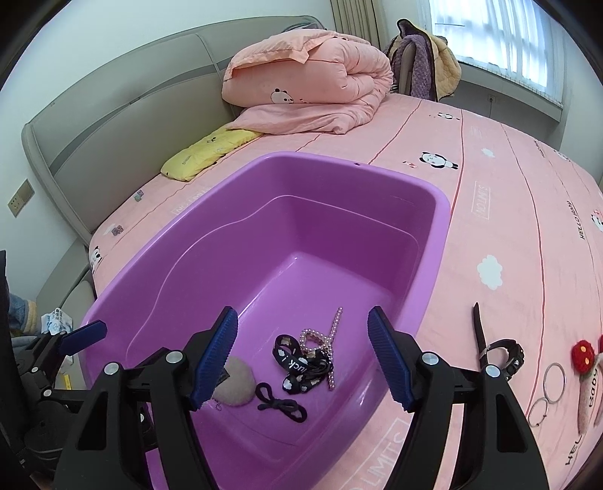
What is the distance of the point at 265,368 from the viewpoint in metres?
0.294

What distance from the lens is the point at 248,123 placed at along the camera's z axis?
2.740 ft

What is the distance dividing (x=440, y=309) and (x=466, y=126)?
97.2 cm

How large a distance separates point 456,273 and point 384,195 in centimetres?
21.7

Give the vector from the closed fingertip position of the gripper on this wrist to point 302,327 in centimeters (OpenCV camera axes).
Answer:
(-0.1, 6.5, 19.8)

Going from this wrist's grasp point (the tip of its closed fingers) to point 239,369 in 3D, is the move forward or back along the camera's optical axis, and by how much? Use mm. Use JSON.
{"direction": "forward", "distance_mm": 135}

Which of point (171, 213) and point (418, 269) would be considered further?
point (171, 213)

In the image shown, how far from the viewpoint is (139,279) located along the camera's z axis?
0.210 m

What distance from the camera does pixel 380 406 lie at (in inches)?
9.20

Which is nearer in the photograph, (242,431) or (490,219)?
(242,431)

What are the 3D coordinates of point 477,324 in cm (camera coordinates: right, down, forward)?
(26.0, 10.0, 26.3)

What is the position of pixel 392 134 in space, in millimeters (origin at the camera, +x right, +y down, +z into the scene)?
(326, -447, 714)

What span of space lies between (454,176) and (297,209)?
1.545ft

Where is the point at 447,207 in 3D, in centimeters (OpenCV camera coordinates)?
(13.4, -4.6, 18.1)

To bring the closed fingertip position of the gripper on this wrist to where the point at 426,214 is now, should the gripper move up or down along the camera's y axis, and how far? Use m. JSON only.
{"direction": "up", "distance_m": 0.080}

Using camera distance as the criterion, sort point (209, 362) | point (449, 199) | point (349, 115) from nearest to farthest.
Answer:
1. point (209, 362)
2. point (449, 199)
3. point (349, 115)

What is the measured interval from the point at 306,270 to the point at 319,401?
21.5cm

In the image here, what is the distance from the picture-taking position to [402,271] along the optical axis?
0.285 metres

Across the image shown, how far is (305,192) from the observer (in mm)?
316

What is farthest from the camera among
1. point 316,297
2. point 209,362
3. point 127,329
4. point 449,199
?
point 449,199

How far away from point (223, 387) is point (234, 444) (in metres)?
0.087

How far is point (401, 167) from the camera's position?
56.0 centimetres

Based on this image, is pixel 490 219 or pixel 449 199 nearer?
pixel 490 219

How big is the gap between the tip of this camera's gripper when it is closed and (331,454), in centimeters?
7.7

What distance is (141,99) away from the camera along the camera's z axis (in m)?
0.598

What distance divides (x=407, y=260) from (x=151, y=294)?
310 mm

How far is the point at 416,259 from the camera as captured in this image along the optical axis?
0.228m
